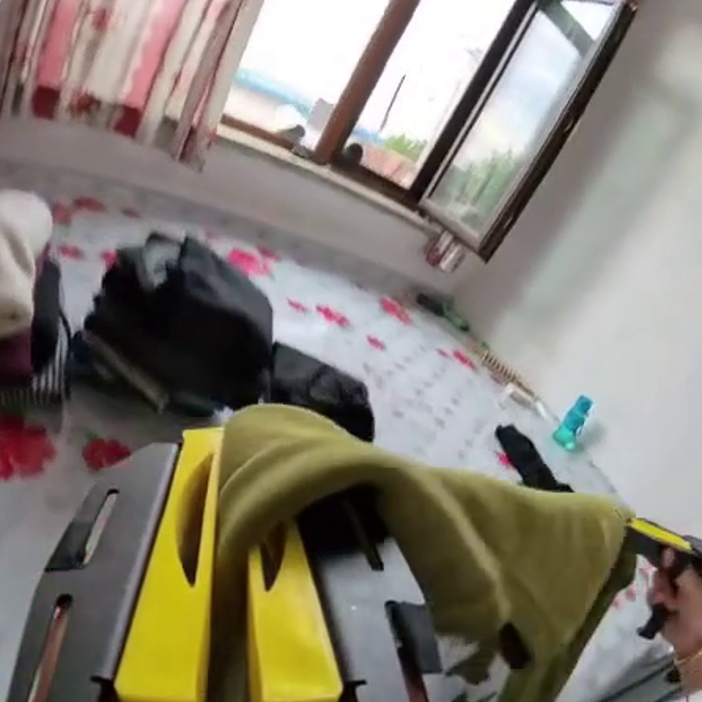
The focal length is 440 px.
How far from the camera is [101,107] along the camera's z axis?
49.11 inches

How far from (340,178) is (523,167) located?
0.763m

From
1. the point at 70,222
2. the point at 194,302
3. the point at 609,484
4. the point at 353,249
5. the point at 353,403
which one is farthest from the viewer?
the point at 353,249

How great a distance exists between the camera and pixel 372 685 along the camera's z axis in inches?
2.27

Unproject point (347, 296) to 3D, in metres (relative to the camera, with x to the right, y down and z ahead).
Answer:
(-0.012, -0.208, 1.715)

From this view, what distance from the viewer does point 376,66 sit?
178.4cm

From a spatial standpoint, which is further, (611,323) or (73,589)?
(611,323)

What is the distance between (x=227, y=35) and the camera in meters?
1.248

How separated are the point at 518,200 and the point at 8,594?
6.491 ft

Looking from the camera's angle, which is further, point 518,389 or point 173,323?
point 518,389

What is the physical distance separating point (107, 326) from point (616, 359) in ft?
5.932

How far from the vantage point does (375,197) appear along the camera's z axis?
1.943 m

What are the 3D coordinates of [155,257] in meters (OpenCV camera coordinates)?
(-0.268, -0.140, 0.581)

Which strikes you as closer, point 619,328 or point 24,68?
point 24,68

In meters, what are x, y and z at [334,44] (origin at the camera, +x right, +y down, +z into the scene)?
(0.003, -1.309, 1.702)

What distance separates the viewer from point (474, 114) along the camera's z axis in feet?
6.663

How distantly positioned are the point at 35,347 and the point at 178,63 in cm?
123.0

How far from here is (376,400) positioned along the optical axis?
1.134 metres

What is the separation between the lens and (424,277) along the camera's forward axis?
2268mm

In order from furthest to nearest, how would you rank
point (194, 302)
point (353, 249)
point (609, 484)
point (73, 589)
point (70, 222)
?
point (353, 249), point (609, 484), point (70, 222), point (194, 302), point (73, 589)

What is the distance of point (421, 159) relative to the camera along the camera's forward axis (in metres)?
2.159

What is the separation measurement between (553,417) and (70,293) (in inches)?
72.19

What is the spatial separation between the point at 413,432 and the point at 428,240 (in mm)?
1280
